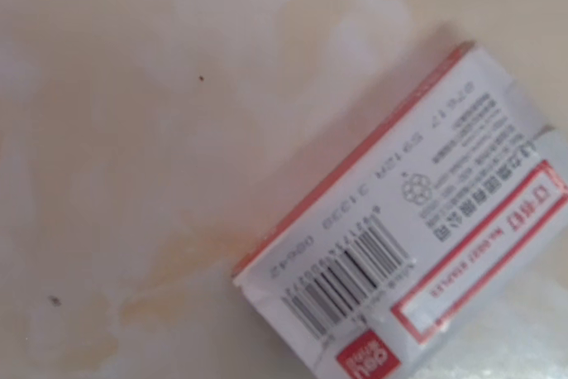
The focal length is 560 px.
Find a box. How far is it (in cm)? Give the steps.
Pixel: (455, 193)
Edges: (294, 350), (538, 110)
Span in pixels = sqrt((538 - 294)**2 + (350 - 110)**2) = 342 px
Real span ~ 6.8 cm
Depth = focal length * real span / span in pixels = 560 * 6.8 / 342 = 11.1 cm
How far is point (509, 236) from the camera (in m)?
0.114
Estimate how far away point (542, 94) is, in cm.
12.4
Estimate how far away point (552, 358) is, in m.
0.127
